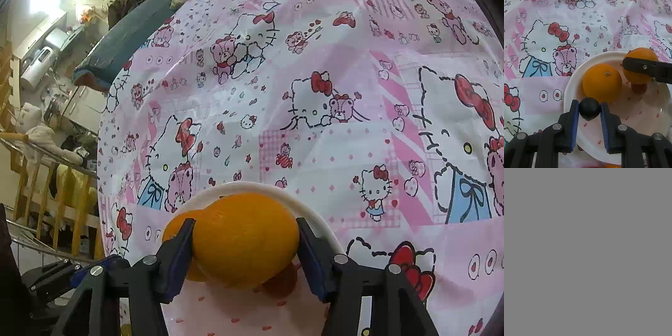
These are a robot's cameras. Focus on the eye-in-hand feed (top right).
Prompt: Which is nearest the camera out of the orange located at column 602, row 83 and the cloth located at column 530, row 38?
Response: the orange

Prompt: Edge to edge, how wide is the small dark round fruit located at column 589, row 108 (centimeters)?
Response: 2.1 centimeters

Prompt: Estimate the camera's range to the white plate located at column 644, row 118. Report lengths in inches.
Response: 7.6 inches

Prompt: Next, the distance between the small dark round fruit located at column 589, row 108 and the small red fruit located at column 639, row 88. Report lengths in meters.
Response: 0.131 meters

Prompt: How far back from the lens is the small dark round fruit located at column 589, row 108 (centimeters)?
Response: 10.7 centimeters

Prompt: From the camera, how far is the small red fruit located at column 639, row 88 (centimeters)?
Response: 20.1 centimeters

